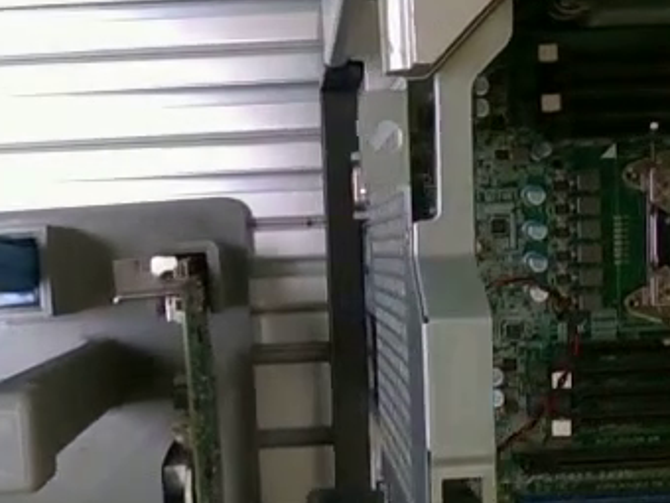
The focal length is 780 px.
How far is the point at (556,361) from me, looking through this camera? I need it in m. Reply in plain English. I'd estimate 0.337 meters.
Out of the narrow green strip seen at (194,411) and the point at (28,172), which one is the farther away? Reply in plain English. The point at (28,172), I'd say.
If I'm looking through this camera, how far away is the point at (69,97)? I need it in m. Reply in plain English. Somewhere near 0.357 meters.
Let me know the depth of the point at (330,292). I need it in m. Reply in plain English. The depth is 0.343 meters.
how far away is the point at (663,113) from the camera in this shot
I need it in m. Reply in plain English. I'd estimate 0.346 meters.
